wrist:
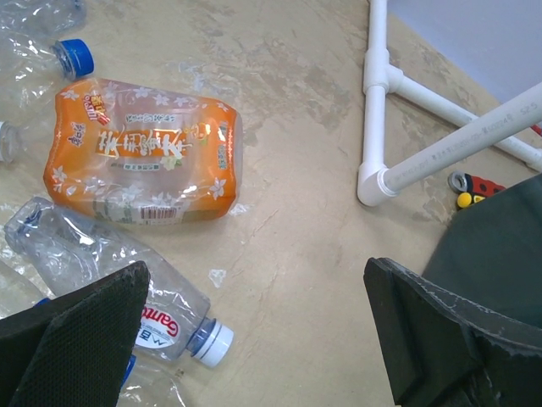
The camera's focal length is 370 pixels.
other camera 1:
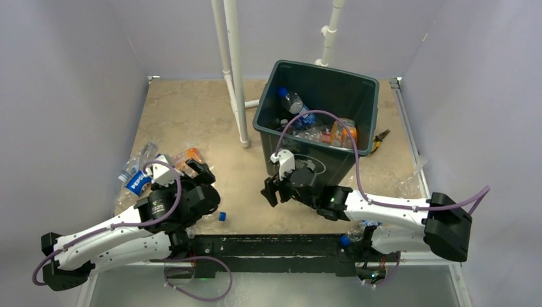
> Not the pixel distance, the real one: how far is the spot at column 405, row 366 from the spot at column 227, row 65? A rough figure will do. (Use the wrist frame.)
A straight line from the spot at column 405, row 366 to the spot at column 227, row 65 would be 39 cm long.
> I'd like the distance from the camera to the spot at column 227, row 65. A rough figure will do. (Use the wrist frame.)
By my estimate, the spot at column 227, row 65 is 42 cm from the camera.
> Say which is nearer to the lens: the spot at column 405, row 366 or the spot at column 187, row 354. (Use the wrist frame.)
The spot at column 405, row 366 and the spot at column 187, row 354 differ in depth, and the closer of them is the spot at column 405, row 366.
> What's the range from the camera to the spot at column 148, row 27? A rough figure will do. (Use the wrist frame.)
The camera sees the spot at column 148, row 27 at a depth of 40 cm.
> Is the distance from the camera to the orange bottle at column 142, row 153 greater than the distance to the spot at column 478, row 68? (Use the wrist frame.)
No
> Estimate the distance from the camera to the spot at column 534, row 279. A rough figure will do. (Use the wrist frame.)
Relative to the camera, the spot at column 534, row 279 sits at a depth of 28 cm.
